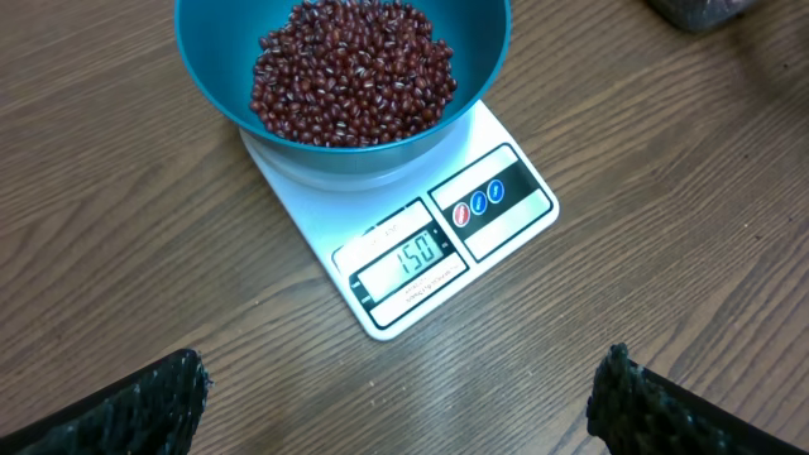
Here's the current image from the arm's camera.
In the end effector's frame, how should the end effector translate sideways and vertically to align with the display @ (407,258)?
right by 0.1cm and down by 5.5cm

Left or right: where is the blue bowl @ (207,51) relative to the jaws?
left

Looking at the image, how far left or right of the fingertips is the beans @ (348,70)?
left by 3.3cm

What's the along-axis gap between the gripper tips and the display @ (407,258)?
~14.9cm

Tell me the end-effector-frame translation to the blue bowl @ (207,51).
left by 10.3cm, up by 6.2cm and forward by 16.0cm

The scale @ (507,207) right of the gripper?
yes

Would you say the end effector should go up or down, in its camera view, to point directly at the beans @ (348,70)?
up

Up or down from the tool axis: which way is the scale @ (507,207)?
down

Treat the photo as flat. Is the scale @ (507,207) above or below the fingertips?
above

